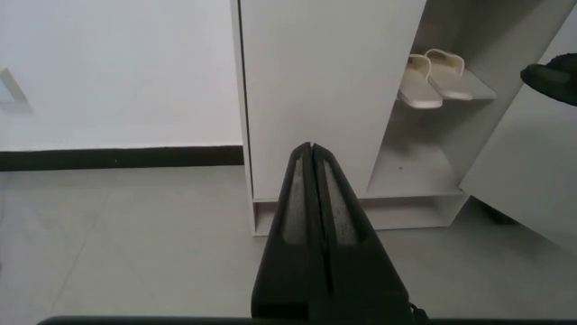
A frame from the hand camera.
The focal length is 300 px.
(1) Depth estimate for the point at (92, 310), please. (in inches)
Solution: 25.1
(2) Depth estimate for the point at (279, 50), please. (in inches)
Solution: 16.8
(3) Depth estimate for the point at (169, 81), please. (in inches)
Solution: 30.2
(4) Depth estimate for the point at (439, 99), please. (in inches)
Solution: 22.0
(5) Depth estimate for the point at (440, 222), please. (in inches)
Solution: 31.7
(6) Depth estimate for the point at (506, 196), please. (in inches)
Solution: 25.5
